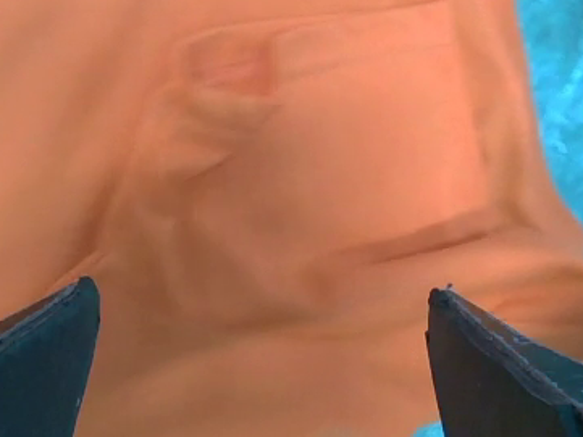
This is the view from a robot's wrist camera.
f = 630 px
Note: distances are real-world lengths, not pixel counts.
Distance (point (519, 307), point (406, 331)): 5.3 cm
Distance (point (146, 57), point (561, 218)): 22.2 cm
Distance (point (543, 181), point (7, 15)): 25.1 cm
nearer of point (406, 331) and point (146, 57): point (146, 57)
proximity winner point (561, 218) vs point (7, 15): point (7, 15)
point (519, 307) z-depth: 27.9 cm
far object point (36, 33) vs point (543, 181): point (543, 181)
